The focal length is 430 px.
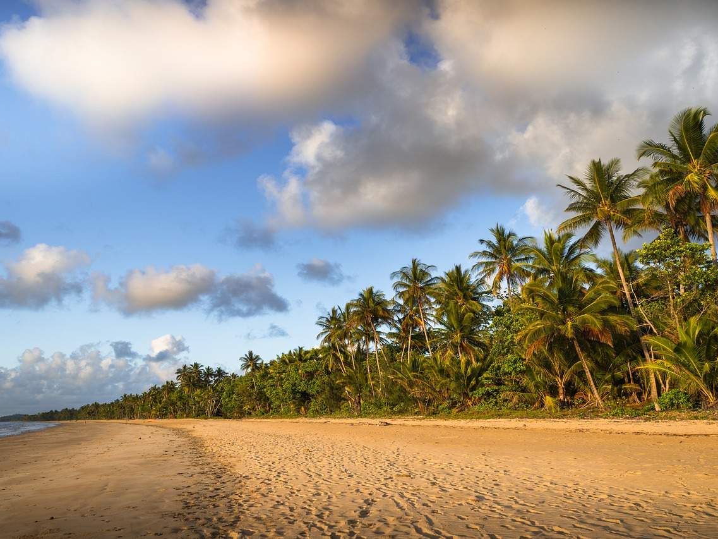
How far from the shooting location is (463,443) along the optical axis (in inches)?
537

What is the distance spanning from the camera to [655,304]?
21079 millimetres

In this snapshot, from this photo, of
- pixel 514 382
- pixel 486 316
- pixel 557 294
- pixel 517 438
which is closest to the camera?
pixel 517 438

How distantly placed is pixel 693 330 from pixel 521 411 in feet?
32.0

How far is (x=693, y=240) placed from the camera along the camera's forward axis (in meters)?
24.5

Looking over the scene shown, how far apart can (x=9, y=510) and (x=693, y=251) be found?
2322 centimetres

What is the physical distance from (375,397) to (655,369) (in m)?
22.4

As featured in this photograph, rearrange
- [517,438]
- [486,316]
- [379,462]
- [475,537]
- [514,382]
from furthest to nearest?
[486,316] → [514,382] → [517,438] → [379,462] → [475,537]

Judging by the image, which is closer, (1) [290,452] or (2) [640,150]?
(1) [290,452]

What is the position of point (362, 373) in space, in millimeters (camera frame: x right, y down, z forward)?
(308, 9683, 39367)

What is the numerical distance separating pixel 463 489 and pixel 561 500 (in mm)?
1527

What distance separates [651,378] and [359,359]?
1238 inches

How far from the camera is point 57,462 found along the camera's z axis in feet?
44.0

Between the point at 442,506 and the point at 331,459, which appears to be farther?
the point at 331,459

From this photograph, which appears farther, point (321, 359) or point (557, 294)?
point (321, 359)

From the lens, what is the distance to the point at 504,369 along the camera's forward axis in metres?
24.7

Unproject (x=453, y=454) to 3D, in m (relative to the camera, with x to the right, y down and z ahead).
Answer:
(2.48, 4.88, 11.15)

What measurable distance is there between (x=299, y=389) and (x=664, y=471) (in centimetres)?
4335

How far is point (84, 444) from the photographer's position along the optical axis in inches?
853

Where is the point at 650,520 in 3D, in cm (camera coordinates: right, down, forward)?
(337, 291, 487)

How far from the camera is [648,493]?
6203 millimetres

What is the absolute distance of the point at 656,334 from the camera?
19.0 m

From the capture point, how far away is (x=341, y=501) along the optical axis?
20.9 ft
